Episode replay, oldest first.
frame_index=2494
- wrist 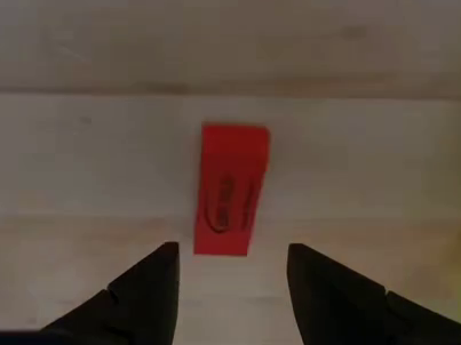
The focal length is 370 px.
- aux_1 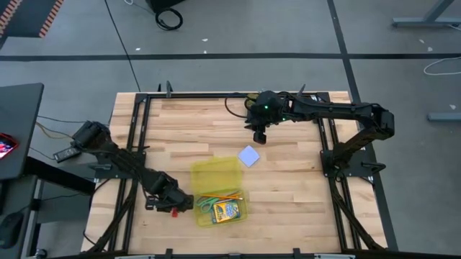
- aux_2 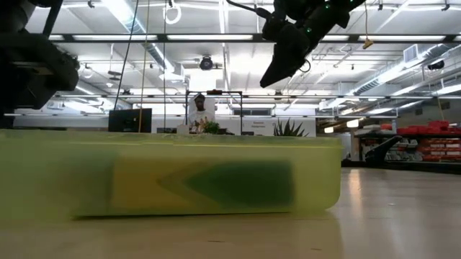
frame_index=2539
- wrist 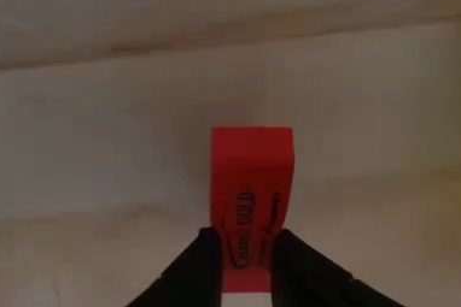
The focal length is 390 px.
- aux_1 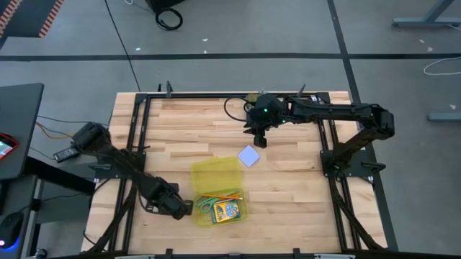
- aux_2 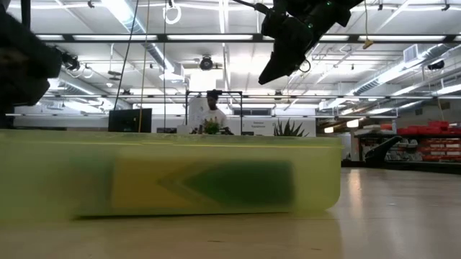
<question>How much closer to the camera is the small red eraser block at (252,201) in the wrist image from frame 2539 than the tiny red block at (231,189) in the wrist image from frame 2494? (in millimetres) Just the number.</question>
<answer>27</answer>
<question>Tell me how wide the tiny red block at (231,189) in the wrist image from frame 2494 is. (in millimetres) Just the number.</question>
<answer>20</answer>
